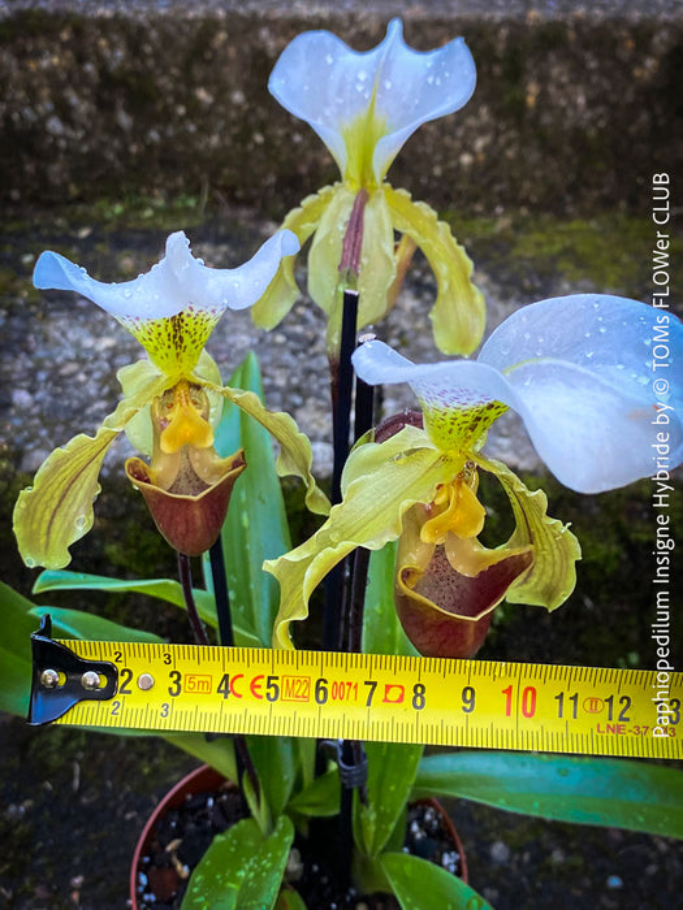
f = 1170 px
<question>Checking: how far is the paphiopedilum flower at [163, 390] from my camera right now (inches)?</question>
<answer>10</answer>
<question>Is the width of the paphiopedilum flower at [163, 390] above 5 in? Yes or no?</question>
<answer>No</answer>
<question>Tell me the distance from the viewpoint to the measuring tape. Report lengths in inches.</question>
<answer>9</answer>
